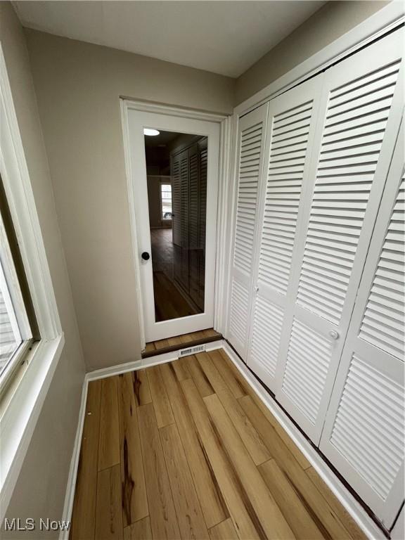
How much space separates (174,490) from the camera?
1100mm

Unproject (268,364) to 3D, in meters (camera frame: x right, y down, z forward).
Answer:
(0.48, 0.69, 1.55)

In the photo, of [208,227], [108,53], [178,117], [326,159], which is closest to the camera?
[326,159]

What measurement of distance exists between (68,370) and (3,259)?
2.38 ft

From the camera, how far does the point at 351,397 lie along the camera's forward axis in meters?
1.01

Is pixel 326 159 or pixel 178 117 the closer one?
pixel 326 159

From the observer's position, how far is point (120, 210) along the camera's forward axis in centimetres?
149

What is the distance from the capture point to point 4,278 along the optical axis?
91cm

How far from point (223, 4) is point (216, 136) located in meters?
0.78

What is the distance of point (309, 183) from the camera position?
110cm

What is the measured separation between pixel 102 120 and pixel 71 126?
0.60ft

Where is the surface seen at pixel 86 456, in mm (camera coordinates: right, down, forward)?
(-672, 1078, 1231)

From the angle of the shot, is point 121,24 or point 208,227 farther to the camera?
point 208,227

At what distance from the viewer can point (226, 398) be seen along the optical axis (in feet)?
5.27

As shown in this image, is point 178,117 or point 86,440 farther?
point 178,117

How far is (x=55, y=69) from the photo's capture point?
1.17 meters

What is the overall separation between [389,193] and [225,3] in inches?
43.5

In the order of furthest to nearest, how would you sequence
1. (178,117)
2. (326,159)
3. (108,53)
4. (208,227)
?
(208,227), (178,117), (108,53), (326,159)

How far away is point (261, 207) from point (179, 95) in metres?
0.95

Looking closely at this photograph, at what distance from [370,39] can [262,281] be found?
1218 millimetres

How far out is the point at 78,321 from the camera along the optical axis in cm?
157

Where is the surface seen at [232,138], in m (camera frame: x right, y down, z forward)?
(0.24, -1.04, 1.69)

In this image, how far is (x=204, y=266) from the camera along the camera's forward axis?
2.07m
